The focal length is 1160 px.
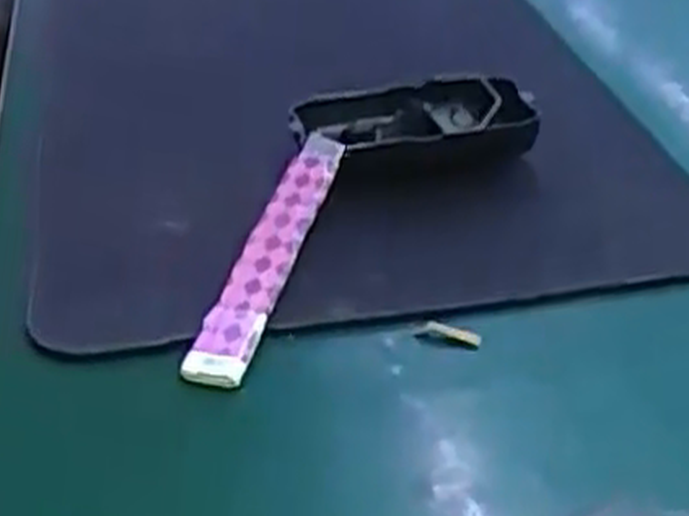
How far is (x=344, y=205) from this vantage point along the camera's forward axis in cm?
50.0

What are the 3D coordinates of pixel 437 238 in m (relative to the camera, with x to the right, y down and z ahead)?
(0.041, -0.009, 0.513)

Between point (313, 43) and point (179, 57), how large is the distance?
0.398 feet

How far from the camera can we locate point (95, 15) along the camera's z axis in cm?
102.6

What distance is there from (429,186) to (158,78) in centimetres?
58.9

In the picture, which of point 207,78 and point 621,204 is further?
point 207,78

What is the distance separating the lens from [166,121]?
3.717 ft

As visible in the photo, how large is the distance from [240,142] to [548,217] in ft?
2.27

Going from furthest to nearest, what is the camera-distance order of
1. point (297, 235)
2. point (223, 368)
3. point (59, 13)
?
point (59, 13)
point (297, 235)
point (223, 368)

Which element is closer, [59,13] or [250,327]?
[250,327]

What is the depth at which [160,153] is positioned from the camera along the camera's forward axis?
120.4 cm

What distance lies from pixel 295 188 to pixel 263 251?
0.121 feet

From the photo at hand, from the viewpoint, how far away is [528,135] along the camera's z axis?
521 mm

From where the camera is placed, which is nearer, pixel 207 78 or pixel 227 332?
pixel 227 332

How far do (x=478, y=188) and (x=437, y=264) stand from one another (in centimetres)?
4.0

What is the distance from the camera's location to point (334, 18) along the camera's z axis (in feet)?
3.27

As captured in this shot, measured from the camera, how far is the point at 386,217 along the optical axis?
0.51 m

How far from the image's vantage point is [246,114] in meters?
1.11

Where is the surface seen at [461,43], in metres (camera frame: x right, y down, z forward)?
(0.105, -0.193, 1.052)

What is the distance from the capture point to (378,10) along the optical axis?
0.99 m

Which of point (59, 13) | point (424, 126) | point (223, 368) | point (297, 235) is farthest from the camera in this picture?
point (59, 13)

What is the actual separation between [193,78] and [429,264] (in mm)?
614

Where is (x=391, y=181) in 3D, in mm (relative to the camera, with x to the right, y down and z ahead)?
(20, -33, 509)
